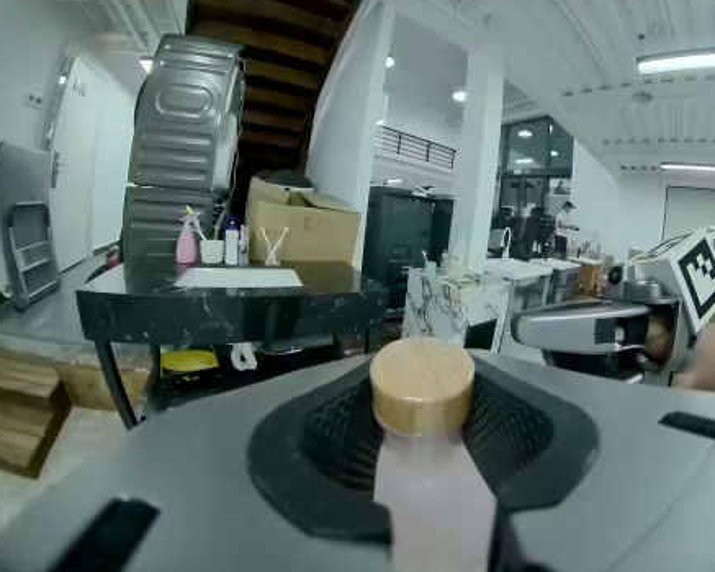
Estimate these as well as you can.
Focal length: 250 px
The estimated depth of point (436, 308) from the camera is 1.33 m.
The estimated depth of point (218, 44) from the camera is 0.91 m.
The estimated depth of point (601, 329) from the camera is 0.13 m.
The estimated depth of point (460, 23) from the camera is 1.07 m.
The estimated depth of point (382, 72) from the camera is 1.25 m.
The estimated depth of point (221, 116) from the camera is 1.09 m.
